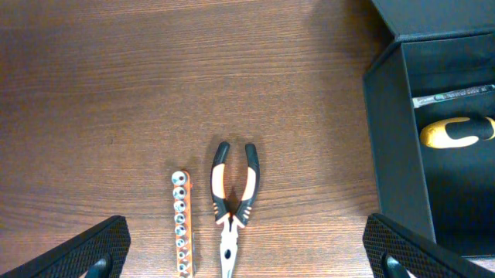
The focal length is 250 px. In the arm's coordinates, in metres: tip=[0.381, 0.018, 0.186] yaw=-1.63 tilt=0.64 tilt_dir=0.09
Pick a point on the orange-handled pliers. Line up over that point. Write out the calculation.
Orange-handled pliers: at (234, 220)
Where the gripper would land: (264, 198)
Gap right in the picture ≈ -0.031 m
Gap up in the picture ≈ -0.024 m
Picture right, in the arm's axes = (cos(yaw), sin(yaw)) = (cos(-1.63), sin(-1.63)) = (-0.059, -0.998)
Picture up, in the arm's axes = (-sin(yaw), cos(yaw)) = (0.998, -0.059)
Move = gap right × picture right + gap up × picture up = -0.031 × (-0.059, -0.998) + (-0.024) × (0.998, -0.059) = (-0.022, 0.032) m
Goal = tip + move = (0.381, 0.018) + (-0.022, 0.032) = (0.359, 0.050) m
Length of the move = √((-0.022)² + 0.032²) = 0.039 m
Lined up already (within 0.02 m)? 0.039 ≥ 0.02, so no
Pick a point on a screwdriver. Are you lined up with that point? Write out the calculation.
Screwdriver: at (454, 132)
Where the gripper would land: (264, 198)
Gap right in the picture ≈ 0.191 m
Gap up in the picture ≈ 0.068 m
Picture right, in the arm's axes = (cos(yaw), sin(yaw)) = (cos(-1.63), sin(-1.63)) = (-0.059, -0.998)
Picture up, in the arm's axes = (-sin(yaw), cos(yaw)) = (0.998, -0.059)
Move = gap right × picture right + gap up × picture up = 0.191 × (-0.059, -0.998) + 0.068 × (0.998, -0.059) = (0.057, -0.195) m
Goal = tip + move = (0.381, 0.018) + (0.057, -0.195) = (0.438, -0.177) m
Length of the move = √(0.057² + (-0.195)²) = 0.203 m
Lined up (within 0.02 m)? 0.203 ≥ 0.02, so no
